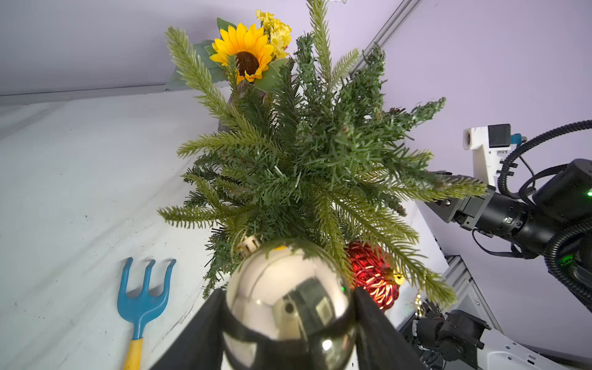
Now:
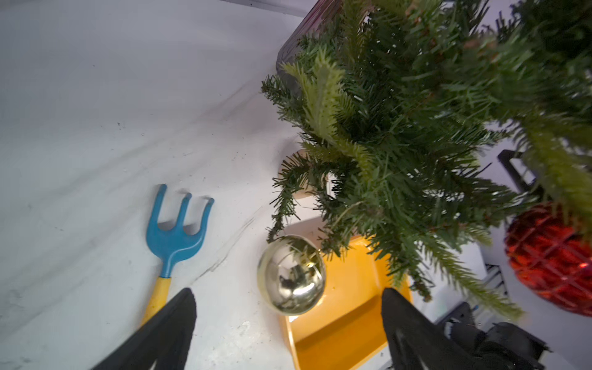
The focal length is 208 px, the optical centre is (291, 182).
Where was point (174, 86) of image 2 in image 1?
[131, 173]
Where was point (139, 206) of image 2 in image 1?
[110, 281]
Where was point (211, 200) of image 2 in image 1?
[173, 261]
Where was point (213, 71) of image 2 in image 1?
[164, 152]
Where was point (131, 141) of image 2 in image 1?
[98, 228]
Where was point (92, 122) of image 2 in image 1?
[64, 221]
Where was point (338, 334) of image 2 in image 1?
hidden
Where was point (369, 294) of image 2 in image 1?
hidden
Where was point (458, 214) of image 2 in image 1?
moved
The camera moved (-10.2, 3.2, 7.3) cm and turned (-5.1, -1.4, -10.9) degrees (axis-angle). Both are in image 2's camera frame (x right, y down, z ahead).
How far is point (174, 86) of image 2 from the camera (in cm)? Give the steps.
Same point in image 1: (131, 173)
Lens distortion: small, but non-square pixels can throw off triangulation
Depth by eye ~ 32.5 cm
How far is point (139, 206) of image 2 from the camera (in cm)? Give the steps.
Same point in image 1: (110, 281)
Lens distortion: small, but non-square pixels can throw off triangulation
Depth by eye ~ 28.1 cm
